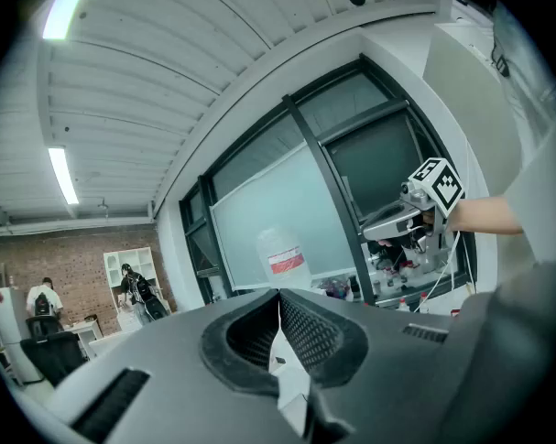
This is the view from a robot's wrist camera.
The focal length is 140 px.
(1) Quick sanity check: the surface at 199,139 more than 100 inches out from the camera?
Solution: No
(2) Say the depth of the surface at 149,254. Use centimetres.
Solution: 221.9
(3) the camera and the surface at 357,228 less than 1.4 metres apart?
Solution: Yes
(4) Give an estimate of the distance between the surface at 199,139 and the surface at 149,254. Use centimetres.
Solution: 256.2
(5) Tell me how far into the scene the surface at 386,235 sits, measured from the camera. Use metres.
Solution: 0.201
